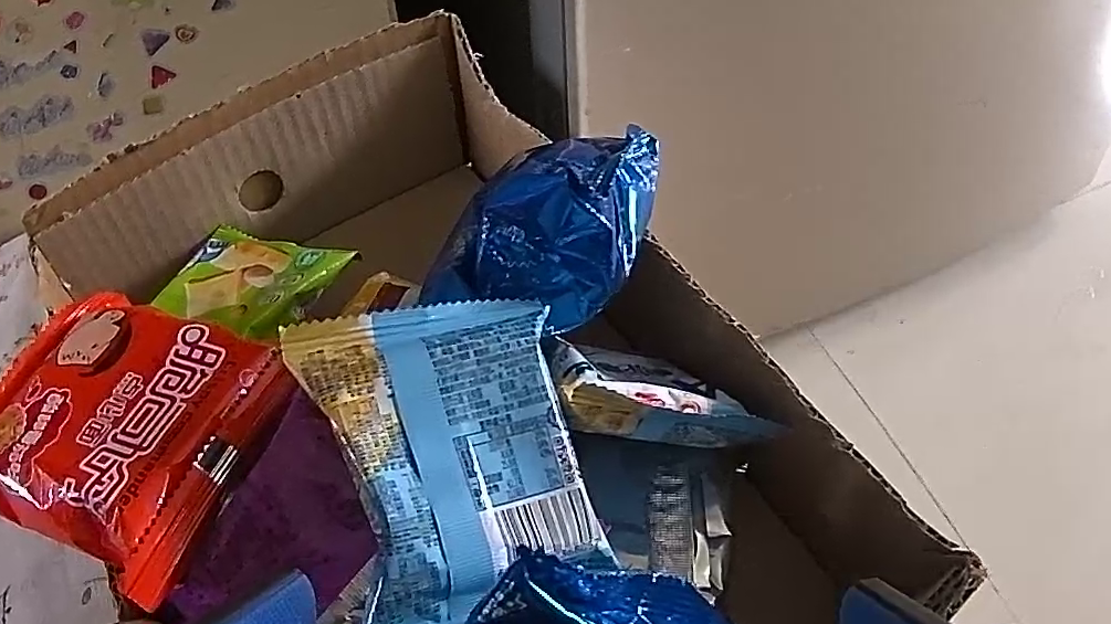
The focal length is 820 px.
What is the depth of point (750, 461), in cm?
26.0
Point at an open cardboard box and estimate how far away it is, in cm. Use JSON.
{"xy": [338, 123], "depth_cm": 31.5}
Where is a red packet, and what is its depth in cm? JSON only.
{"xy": [106, 443], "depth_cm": 19.3}
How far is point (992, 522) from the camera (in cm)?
62.7
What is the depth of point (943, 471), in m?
0.649
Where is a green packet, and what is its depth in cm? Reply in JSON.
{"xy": [250, 277], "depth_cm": 27.6}
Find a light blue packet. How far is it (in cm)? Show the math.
Location: (460, 454)
Endpoints: (360, 489), (570, 435)
Size in pixels = sqrt((570 - 360)^2 + (489 - 435)^2) = 217 px
Real size ≈ 5.1 cm
Distance from the camera = focal length * real size / size in pixels = 820 * 5.1 / 217 = 19.3 cm
